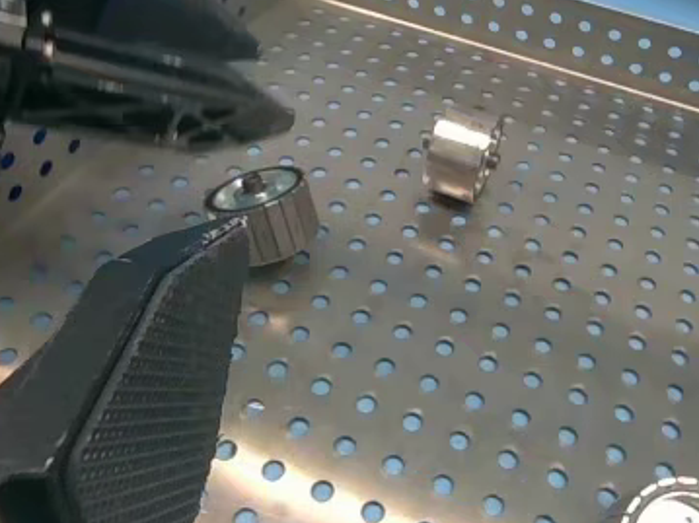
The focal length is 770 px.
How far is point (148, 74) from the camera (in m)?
0.219
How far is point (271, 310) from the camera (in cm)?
26.6
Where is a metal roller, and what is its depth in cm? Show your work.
Position in the image: (271, 199)
Endpoints: (249, 171), (279, 261)
Size in pixels = sqrt((279 - 249)**2 + (261 - 171)**2) = 95 px
Actual size ~ 3.5 cm
Distance = focal length * actual size / size in pixels = 770 * 3.5 / 95 = 28.4 cm
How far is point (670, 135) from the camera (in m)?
0.379
